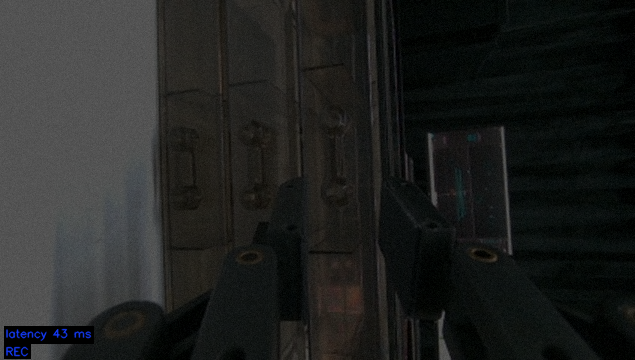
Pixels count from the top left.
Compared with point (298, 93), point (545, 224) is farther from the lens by 1635 millimetres.
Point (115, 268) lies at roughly 126 millimetres from the camera.
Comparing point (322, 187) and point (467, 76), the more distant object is point (467, 76).
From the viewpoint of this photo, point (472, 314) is 58 millimetres away.
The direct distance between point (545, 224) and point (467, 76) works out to 910 millimetres.
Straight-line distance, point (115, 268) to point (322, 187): 89 millimetres.
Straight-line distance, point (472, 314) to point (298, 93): 84 millimetres.
